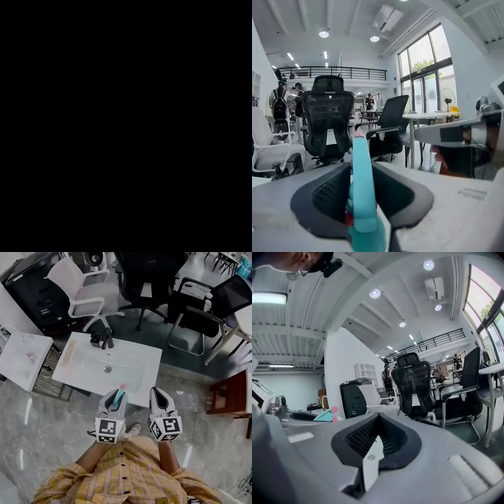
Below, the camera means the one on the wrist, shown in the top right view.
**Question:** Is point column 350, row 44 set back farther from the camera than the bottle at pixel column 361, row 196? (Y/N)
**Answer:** Y

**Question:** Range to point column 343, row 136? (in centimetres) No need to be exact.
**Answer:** 106 cm

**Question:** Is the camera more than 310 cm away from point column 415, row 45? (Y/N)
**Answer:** Y

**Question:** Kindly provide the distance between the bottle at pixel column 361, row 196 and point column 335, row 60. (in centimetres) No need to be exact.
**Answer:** 645 cm

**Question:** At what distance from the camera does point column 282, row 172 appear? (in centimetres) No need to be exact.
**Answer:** 32 cm

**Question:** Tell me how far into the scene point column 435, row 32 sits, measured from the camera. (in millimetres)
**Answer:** 3076 mm

